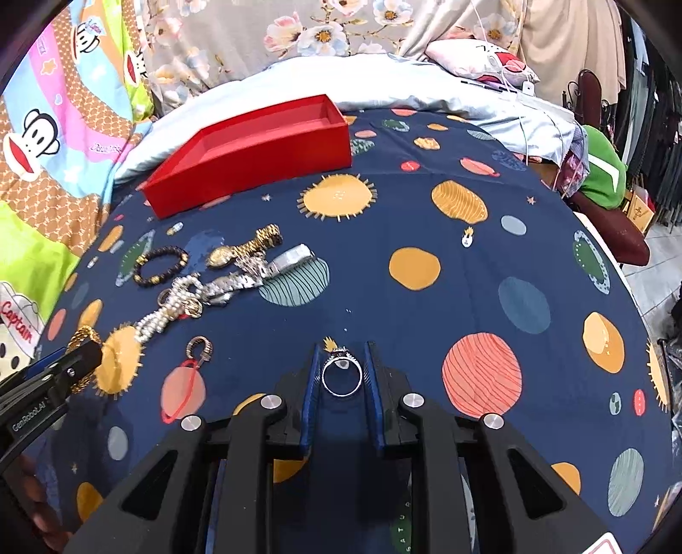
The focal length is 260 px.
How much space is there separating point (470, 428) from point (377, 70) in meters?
1.068

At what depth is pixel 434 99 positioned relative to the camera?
0.387m

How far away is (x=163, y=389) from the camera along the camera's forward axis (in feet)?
0.432

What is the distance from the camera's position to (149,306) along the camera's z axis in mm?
177

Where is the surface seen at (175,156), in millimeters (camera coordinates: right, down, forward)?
(-249, -195, 302)

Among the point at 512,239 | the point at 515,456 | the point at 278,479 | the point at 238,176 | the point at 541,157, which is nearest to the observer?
the point at 515,456

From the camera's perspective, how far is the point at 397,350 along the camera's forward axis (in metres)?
0.135

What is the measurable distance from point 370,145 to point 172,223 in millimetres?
253

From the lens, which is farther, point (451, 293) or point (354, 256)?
point (354, 256)

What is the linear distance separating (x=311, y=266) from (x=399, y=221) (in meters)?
0.077

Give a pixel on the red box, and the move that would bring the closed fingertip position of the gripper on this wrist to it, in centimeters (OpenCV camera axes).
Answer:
(255, 170), offset (-9.0, -15.5, 11.2)

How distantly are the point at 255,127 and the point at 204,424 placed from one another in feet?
1.568

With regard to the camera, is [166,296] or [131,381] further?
[166,296]

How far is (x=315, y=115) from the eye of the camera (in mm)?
394

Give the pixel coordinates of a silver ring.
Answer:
(342, 375)

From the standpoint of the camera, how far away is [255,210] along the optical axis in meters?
0.231

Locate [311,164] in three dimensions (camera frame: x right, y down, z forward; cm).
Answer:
(-3.2, -12.5, 24.8)

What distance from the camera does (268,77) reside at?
79.7 cm

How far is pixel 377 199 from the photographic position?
0.218m
